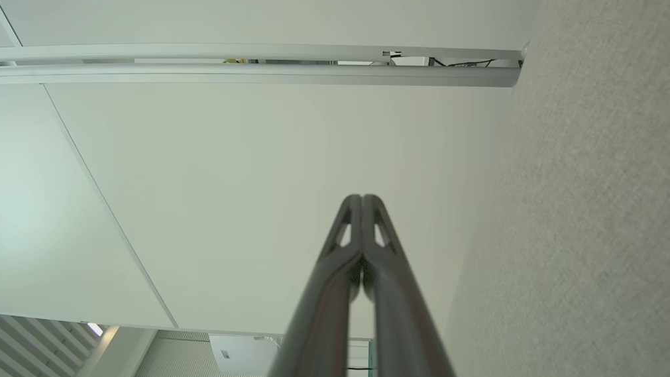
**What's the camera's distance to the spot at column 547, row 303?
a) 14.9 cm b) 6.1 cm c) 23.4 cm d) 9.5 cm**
c) 23.4 cm

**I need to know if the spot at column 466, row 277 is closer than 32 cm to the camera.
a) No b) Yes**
a) No

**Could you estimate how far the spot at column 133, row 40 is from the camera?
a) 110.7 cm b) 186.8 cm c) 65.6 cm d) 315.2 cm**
c) 65.6 cm

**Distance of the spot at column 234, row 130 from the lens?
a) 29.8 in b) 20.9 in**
a) 29.8 in

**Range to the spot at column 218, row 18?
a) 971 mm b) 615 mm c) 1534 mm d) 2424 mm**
b) 615 mm

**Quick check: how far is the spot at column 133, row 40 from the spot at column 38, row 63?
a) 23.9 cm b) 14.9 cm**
a) 23.9 cm

